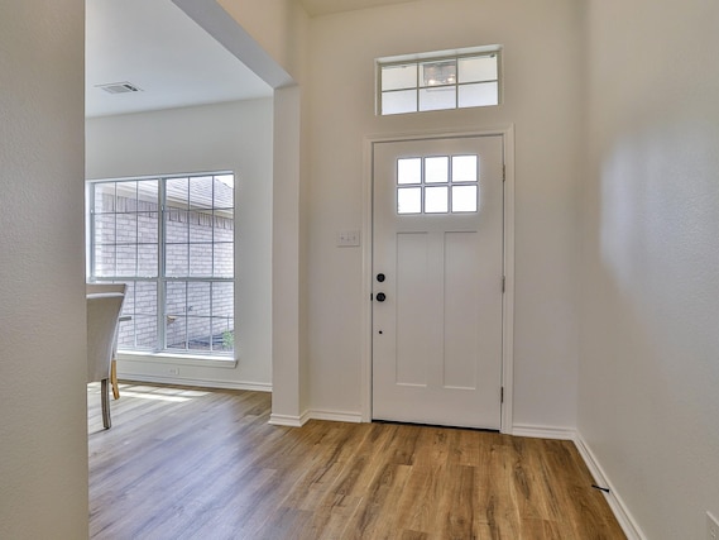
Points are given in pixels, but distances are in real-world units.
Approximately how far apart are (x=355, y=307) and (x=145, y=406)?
1977 mm

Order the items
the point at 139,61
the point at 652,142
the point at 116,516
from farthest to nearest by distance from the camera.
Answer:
the point at 139,61 > the point at 116,516 > the point at 652,142

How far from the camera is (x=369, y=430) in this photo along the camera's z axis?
2.78 metres

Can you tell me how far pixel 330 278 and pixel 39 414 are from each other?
1.99 meters

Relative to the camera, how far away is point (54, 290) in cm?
121

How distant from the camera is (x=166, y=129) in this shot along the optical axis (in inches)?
160

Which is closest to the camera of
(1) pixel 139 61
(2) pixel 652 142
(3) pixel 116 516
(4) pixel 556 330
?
(2) pixel 652 142

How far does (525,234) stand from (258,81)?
2523mm

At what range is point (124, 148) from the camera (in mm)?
4184

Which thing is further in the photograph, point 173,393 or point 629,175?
point 173,393

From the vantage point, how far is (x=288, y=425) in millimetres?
2873

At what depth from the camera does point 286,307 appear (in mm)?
2909

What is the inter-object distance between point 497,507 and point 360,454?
2.76 ft

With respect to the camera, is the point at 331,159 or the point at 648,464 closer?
the point at 648,464

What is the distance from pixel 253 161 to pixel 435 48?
6.27ft

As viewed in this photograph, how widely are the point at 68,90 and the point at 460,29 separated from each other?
95.8 inches

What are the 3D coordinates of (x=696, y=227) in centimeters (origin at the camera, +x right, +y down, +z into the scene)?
(103, -13, 121)

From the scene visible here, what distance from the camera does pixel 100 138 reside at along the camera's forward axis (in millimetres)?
4250

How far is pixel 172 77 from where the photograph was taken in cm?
339

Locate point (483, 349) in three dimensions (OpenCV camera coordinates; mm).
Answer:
(850, 547, 2737)

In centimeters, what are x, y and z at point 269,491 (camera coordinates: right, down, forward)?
(-45, 111, 202)

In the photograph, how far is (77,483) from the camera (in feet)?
4.27

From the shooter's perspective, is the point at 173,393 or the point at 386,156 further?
the point at 173,393
